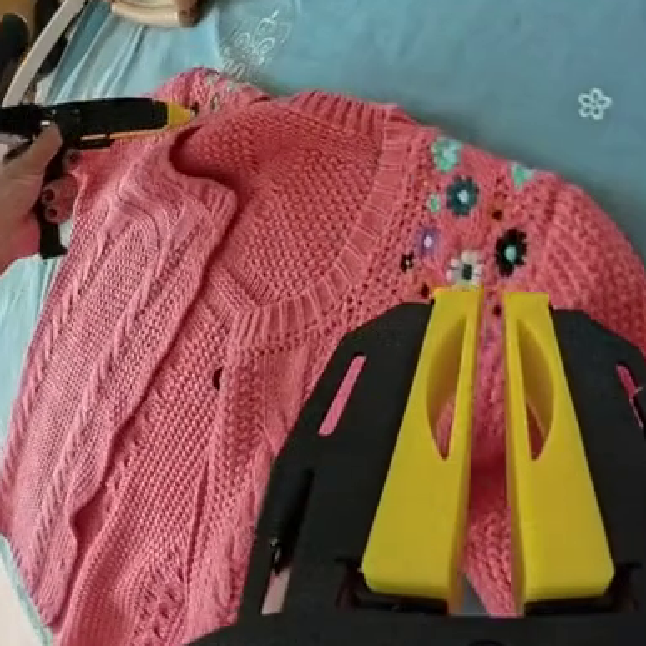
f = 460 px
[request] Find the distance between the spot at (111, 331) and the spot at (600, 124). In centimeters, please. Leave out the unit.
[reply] 42.3
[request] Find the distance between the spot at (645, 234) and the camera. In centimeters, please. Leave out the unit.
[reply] 18.9
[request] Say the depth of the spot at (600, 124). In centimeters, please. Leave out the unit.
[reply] 21.1
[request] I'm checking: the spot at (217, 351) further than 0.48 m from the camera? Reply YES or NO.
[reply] NO
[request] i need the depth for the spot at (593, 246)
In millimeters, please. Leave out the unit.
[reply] 184
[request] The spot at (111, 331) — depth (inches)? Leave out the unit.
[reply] 16.8
